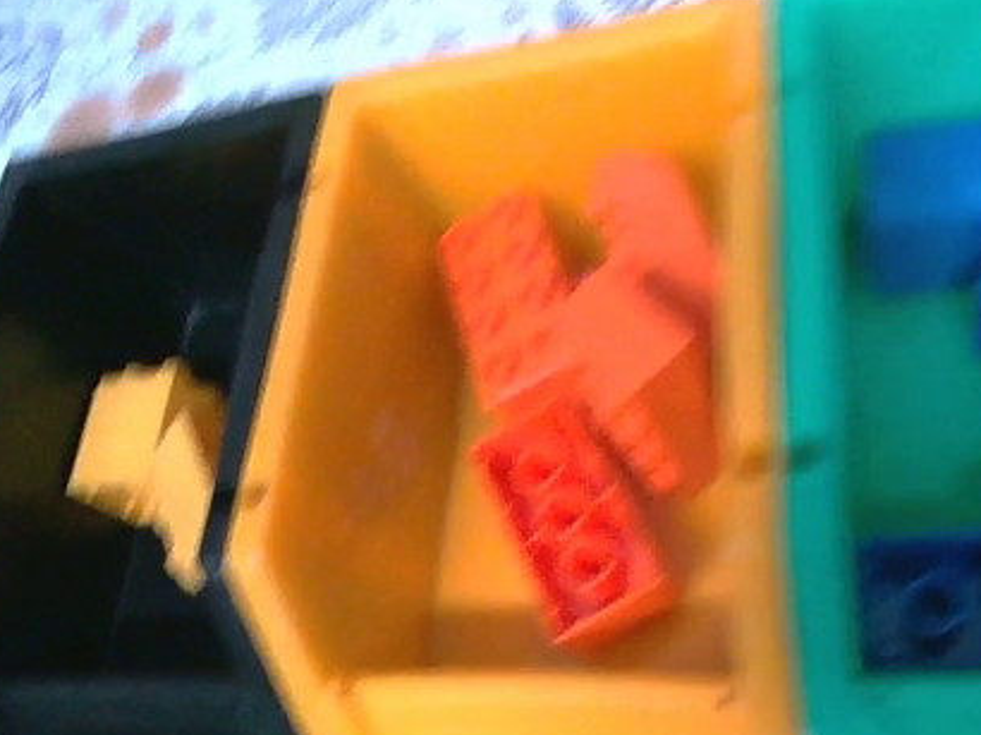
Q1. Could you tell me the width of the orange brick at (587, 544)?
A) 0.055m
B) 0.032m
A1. B

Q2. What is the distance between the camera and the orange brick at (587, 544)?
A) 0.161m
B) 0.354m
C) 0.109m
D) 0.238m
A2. D

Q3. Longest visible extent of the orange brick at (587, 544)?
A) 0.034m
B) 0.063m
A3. B

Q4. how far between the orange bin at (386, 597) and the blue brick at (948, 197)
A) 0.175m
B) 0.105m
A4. A

